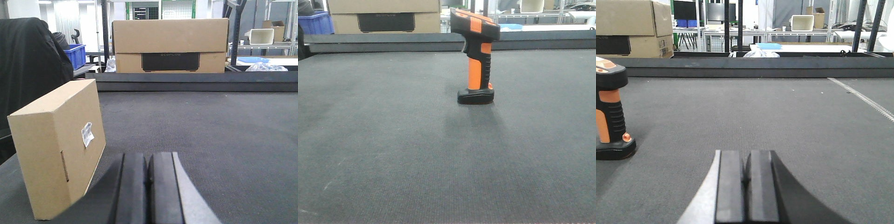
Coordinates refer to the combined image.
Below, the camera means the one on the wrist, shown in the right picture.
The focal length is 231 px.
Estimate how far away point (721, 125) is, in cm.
53.0
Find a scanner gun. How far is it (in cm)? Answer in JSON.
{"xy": [612, 117], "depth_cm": 38.9}
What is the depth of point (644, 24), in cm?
90.1
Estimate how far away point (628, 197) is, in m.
0.324
